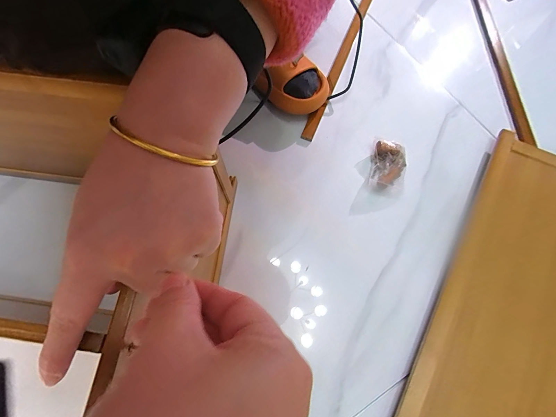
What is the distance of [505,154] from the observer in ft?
1.44

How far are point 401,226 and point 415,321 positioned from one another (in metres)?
0.13

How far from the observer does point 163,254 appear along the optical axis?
5.37 inches

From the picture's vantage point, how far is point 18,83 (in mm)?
223

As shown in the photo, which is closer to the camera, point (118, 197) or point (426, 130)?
point (118, 197)

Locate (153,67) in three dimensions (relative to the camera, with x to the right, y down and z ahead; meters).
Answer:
(-0.067, -0.075, 0.147)

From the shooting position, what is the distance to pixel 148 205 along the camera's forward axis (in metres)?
0.14

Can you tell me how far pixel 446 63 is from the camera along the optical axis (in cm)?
73.8

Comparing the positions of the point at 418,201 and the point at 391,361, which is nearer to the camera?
the point at 391,361

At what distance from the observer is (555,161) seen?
0.43m

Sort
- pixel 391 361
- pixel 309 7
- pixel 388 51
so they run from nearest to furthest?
pixel 309 7 → pixel 391 361 → pixel 388 51

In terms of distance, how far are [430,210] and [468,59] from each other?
1.533 feet

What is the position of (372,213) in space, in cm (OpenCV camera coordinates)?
(14.8, 0.7, 42.8)

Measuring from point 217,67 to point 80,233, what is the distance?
0.11 metres

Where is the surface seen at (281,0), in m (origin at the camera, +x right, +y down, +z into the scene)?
(0.002, -0.109, 0.144)

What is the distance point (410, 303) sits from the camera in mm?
370

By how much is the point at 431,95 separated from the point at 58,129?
0.57 metres

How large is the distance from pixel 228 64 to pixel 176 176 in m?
0.07

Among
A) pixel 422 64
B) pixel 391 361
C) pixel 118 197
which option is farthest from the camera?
pixel 422 64

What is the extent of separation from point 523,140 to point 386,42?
11.94 inches

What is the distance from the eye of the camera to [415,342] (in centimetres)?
35.7

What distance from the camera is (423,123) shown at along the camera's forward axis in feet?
1.55

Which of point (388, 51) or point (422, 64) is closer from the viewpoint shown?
point (388, 51)
